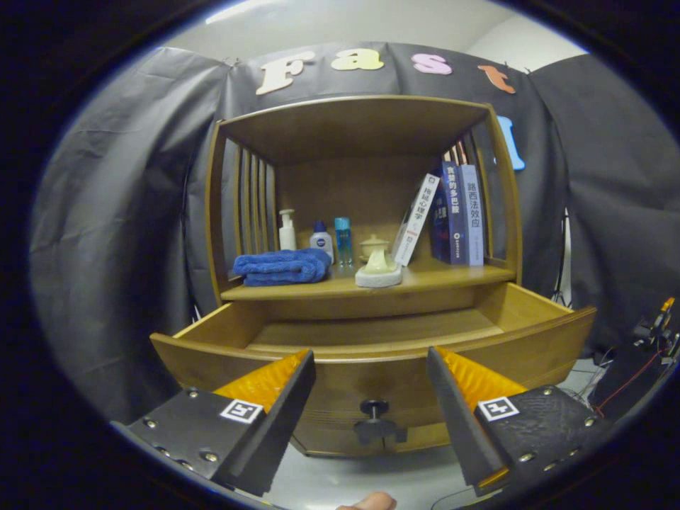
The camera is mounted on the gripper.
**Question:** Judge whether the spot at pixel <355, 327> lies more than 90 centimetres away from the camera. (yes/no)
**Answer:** no

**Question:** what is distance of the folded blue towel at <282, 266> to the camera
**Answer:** approximately 41.2 centimetres

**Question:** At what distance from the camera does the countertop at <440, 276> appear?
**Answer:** approximately 37.5 centimetres

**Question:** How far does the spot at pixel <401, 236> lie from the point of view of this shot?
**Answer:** approximately 54.3 centimetres

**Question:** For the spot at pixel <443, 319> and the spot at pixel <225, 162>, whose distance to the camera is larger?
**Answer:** the spot at pixel <225, 162>

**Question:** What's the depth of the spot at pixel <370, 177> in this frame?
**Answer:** approximately 68.1 centimetres

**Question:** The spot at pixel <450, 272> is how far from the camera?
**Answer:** approximately 39.8 centimetres

